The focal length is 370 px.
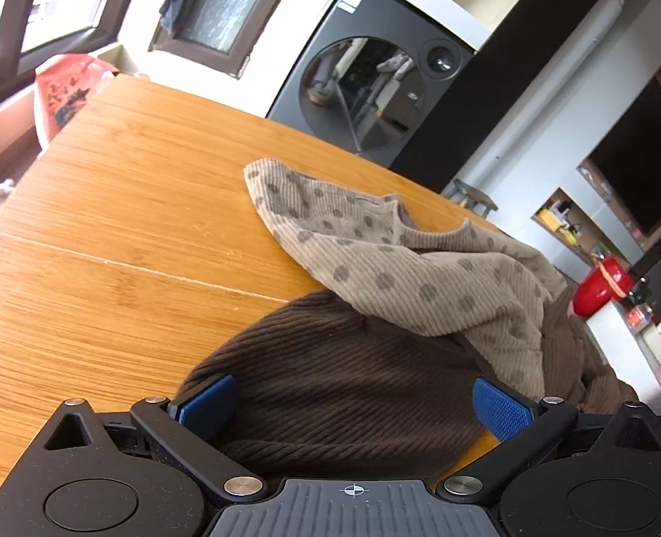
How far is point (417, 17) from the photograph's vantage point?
3.841ft

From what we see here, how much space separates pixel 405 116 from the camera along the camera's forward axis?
1465 mm

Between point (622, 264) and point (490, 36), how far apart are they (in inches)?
121.81

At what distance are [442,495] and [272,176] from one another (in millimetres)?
236

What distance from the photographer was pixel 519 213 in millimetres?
2406

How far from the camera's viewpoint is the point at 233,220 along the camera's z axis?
0.23 metres

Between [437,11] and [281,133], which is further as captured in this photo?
[437,11]

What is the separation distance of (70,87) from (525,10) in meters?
1.64

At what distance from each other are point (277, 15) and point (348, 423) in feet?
4.90

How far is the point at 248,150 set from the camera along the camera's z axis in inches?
11.91

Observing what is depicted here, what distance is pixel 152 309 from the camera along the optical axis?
0.15 meters

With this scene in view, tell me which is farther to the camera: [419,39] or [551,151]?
[551,151]

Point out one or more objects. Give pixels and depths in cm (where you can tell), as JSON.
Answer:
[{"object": "dark TV screen", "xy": [651, 158], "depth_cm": 215.4}, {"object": "tan polka-dot garment", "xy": [402, 268]}, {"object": "dark grey front-loading washing machine", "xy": [372, 93], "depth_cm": 138.0}, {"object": "red pot", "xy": [606, 285], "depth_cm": 158.4}, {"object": "dark brown ribbed garment", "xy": [347, 382], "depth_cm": 14.5}]

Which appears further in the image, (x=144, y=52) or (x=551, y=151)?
(x=551, y=151)

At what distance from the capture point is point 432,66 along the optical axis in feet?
4.32

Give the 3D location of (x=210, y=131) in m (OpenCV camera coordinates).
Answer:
(-0.104, -0.118, 0.295)

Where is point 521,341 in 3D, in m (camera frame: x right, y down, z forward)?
(0.124, 0.046, 0.217)

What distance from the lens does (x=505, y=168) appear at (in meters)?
2.14
